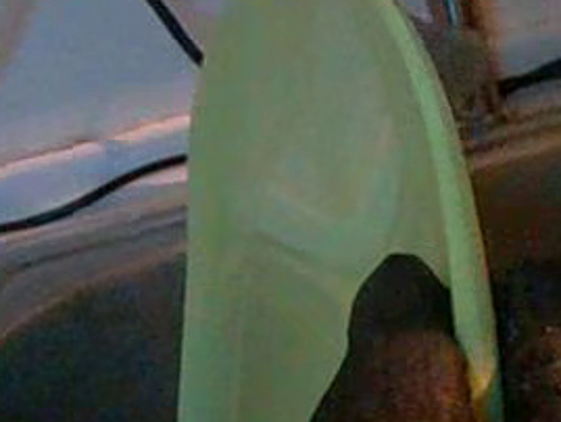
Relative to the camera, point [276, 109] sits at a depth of 0.191 m.
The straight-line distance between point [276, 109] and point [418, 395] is 0.131 m.
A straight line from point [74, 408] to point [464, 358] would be 0.320 m long.
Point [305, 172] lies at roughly 0.183 m from the camera.
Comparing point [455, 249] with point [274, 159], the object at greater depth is point [274, 159].
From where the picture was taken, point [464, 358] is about 0.073 m away.
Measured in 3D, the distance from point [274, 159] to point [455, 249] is 0.117 m.
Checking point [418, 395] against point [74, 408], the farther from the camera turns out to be point [74, 408].
